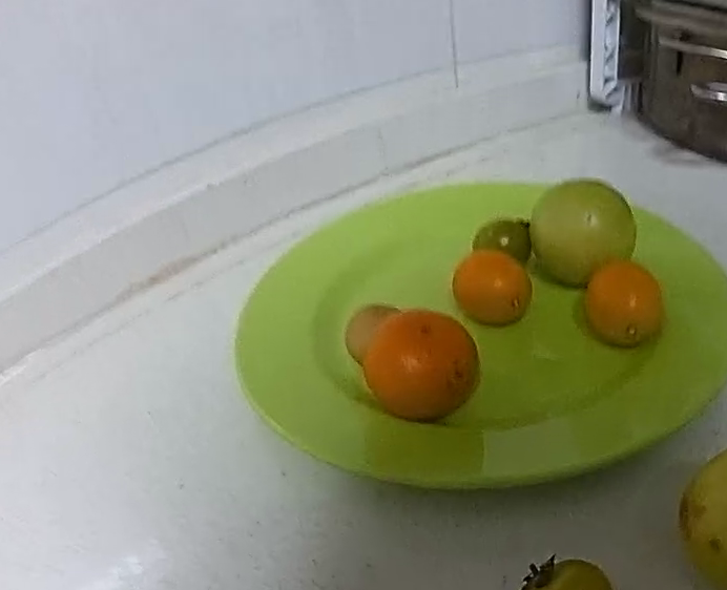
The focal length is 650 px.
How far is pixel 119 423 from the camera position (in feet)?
0.946

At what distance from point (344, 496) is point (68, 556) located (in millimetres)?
119

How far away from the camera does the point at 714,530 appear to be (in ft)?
0.476

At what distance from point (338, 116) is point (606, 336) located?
0.853 ft

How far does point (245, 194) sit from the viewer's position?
16.11 inches

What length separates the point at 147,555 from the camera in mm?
219

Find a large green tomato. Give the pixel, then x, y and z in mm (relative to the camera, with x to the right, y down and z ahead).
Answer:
(583, 232), at (96, -31, 278)

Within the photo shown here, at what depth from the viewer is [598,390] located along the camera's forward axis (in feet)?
0.772

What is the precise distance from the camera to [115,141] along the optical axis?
363mm

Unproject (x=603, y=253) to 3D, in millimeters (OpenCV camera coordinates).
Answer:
(106, -22, 276)

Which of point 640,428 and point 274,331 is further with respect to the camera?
point 274,331

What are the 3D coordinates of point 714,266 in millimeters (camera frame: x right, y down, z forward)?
(162, -21, 272)

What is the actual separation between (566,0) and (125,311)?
16.24 inches

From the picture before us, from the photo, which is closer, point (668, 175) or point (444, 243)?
point (444, 243)

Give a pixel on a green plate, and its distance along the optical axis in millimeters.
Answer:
[649,407], 211 millimeters

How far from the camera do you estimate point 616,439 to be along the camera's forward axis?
0.200 meters

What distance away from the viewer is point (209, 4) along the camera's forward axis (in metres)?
0.358

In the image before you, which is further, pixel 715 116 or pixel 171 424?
pixel 715 116

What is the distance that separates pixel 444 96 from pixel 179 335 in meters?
0.258
